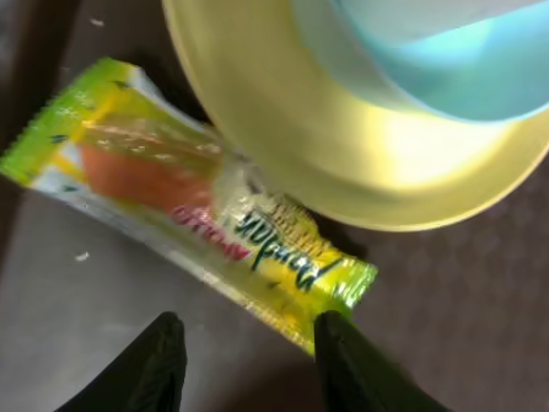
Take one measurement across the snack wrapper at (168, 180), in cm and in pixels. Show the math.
Actual size: about 13.6 cm
Edges: (46, 106), (360, 298)
Size in pixels = sqrt((360 - 46)^2 + (298 - 106)^2) = 368 px
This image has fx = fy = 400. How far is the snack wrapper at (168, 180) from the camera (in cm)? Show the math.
Distance from the camera = focal length * actual size / size in pixels = 400 * 13.6 / 368 = 14.8 cm
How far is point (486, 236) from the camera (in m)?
0.187
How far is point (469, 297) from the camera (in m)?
0.186
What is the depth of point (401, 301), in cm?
17.6
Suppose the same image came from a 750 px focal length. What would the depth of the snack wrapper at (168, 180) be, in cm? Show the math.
Distance from the camera = focal length * actual size / size in pixels = 750 * 13.6 / 368 = 27.7 cm
